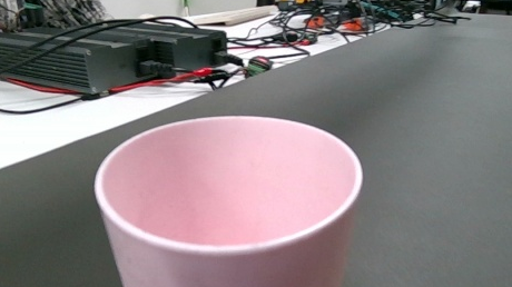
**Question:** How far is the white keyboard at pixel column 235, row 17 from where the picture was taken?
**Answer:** roughly 126.2 cm

